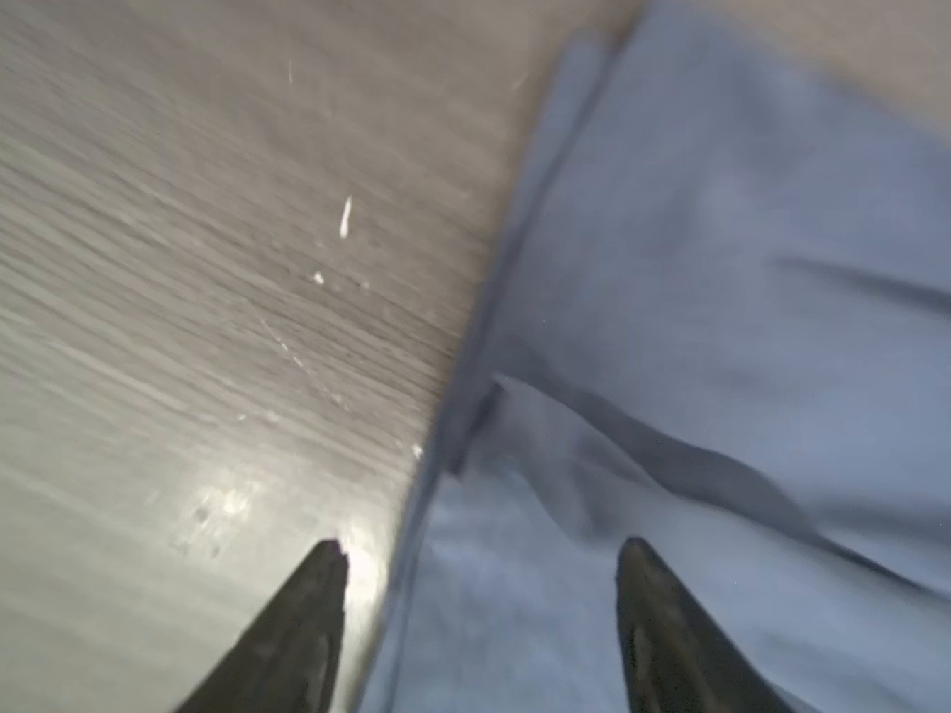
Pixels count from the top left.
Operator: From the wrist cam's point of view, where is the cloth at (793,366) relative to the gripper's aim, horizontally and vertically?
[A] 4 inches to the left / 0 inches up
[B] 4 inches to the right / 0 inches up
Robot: [B]
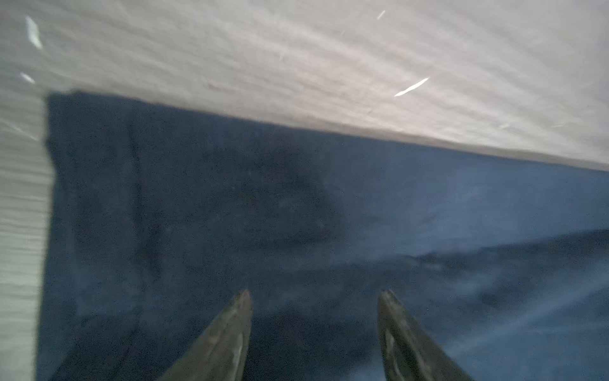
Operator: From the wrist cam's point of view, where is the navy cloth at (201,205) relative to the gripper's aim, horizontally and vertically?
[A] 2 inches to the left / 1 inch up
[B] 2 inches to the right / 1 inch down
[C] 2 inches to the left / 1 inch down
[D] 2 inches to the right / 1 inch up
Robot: [A]
